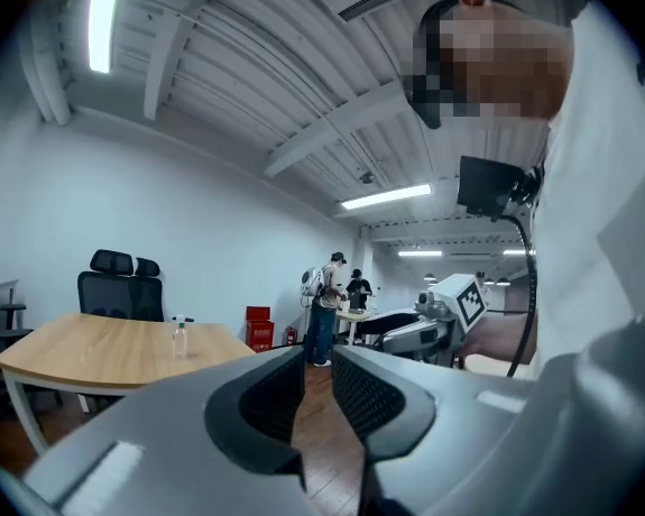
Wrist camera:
* **point (404, 339) z distance from camera:** 20.6 centimeters
* **point (436, 337) → point (476, 313) length:** 8.8 centimeters
* **point (472, 303) camera range:** 21.4 centimeters
